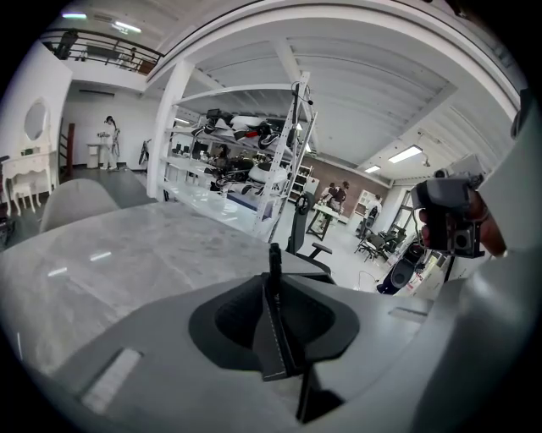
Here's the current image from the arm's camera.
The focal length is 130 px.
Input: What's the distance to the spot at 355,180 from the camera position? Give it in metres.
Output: Around 4.572 metres.
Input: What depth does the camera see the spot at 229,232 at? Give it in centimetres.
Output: Close to 40.1 centimetres.
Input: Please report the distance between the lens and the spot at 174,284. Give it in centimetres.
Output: 18.3 centimetres.
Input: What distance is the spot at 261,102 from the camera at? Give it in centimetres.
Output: 105.3 centimetres, roughly.
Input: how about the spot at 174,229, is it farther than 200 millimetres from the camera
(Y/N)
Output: Y.
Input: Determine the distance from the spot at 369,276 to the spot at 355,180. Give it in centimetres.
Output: The distance is about 385.6 centimetres.
